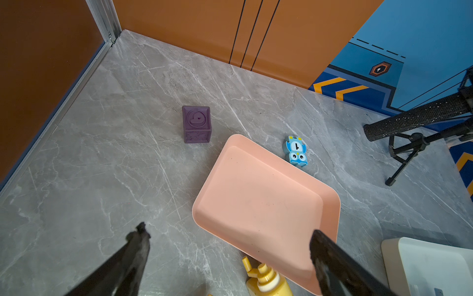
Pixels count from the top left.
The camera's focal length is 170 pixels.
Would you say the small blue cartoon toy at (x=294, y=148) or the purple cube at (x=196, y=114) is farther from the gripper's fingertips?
The small blue cartoon toy
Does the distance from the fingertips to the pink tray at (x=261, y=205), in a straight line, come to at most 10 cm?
No
